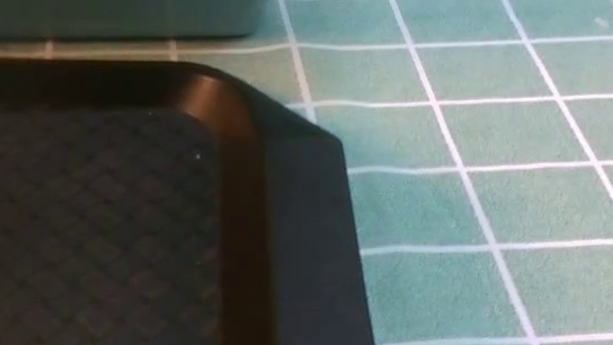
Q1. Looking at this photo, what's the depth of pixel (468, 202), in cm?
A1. 35.2

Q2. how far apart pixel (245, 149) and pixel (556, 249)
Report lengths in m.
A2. 0.108

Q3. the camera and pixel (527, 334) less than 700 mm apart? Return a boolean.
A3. true

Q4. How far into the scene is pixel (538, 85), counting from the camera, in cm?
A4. 41.2

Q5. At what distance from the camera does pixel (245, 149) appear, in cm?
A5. 34.6

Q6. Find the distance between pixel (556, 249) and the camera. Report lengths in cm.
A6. 33.7

